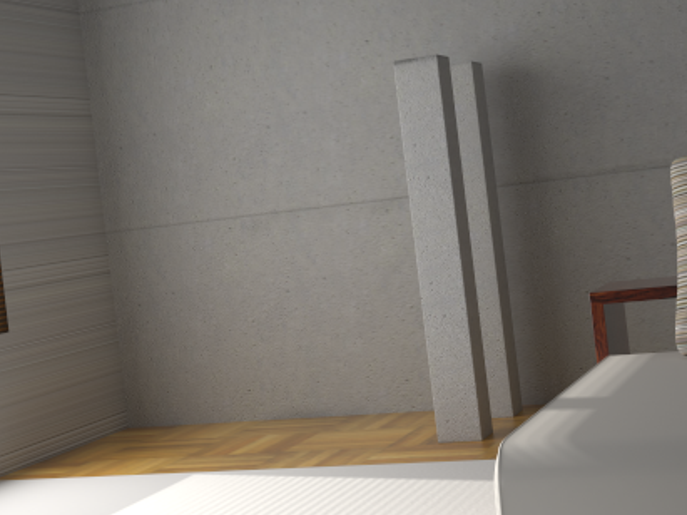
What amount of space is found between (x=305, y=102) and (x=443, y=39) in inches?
31.6

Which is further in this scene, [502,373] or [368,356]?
[368,356]

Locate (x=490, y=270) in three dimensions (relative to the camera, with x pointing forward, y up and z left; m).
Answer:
(7.04, -0.06, -0.69)

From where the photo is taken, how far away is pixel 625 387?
4.03 meters

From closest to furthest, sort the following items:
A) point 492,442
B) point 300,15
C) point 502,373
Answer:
point 492,442 → point 502,373 → point 300,15

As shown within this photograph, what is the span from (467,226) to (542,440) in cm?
330

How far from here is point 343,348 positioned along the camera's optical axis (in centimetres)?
769

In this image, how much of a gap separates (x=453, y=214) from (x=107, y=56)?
254 centimetres

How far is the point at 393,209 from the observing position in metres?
7.55

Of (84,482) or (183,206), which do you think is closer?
(84,482)

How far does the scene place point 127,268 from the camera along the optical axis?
26.5 ft

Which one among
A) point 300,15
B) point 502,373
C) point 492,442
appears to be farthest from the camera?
point 300,15

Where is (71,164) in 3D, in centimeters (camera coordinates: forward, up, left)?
(782, 50, 146)

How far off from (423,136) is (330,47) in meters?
1.31

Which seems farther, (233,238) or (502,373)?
(233,238)

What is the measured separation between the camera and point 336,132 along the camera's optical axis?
7618 millimetres

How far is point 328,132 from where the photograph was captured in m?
7.63

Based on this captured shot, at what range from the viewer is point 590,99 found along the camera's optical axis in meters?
7.18

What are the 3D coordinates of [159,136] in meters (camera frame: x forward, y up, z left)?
(7.96, 0.66, 1.00)

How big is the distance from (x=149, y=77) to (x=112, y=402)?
178cm

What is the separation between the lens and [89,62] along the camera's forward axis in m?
8.07

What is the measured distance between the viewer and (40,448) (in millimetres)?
7282

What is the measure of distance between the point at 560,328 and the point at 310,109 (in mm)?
1695
